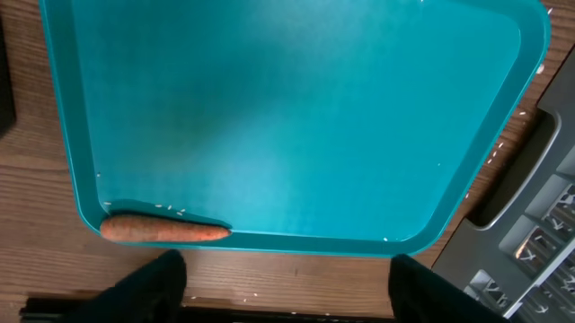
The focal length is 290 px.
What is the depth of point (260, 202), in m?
0.321
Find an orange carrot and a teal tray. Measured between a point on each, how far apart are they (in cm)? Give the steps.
Orange carrot: at (162, 231), depth: about 30.1 cm
Teal tray: at (296, 107), depth: about 27.2 cm
Difference in the image plane: about 18.5 cm
Depth difference = 30.1 - 27.2 = 2.9 cm
Straight-line distance = sqrt(difference in the image plane^2 + depth difference^2) = sqrt(18.5^2 + 2.9^2) = 18.7 cm
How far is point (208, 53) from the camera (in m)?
0.239
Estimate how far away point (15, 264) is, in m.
0.323
